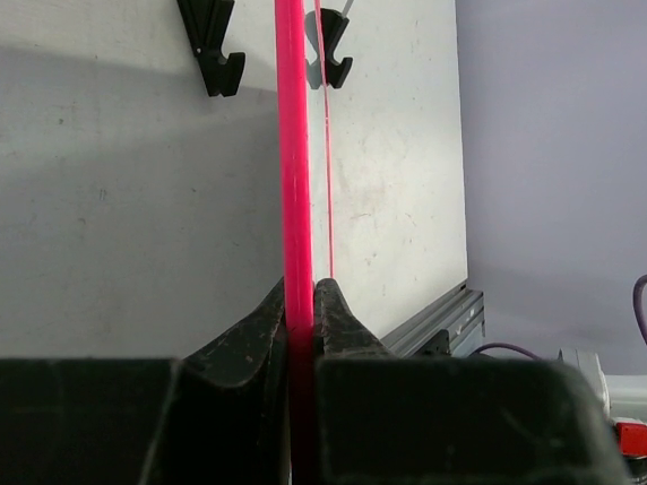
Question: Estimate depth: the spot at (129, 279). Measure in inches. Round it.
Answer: Roughly 11 inches.

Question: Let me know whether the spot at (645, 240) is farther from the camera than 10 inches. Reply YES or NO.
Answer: YES.

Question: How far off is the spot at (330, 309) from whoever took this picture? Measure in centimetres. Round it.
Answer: Roughly 11 centimetres.

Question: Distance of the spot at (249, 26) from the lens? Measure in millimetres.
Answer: Roughly 355 millimetres.

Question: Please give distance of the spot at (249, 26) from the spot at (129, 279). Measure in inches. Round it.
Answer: Roughly 9 inches.

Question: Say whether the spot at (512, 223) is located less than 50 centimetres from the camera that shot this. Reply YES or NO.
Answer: NO.

